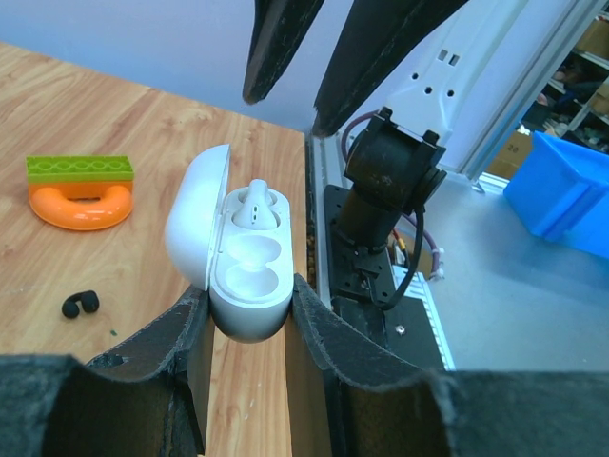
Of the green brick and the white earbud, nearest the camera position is the white earbud.
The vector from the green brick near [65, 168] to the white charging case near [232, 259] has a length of 0.33 m.
